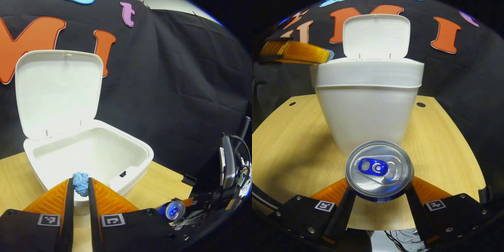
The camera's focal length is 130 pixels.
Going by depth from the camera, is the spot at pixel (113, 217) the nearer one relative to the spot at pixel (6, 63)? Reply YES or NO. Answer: YES.
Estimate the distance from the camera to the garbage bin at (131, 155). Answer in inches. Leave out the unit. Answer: 11.2
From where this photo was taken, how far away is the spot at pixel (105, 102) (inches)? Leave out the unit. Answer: 24.6
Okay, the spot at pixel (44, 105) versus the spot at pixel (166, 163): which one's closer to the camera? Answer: spot at pixel (44, 105)
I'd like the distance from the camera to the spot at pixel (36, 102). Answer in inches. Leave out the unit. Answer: 6.8
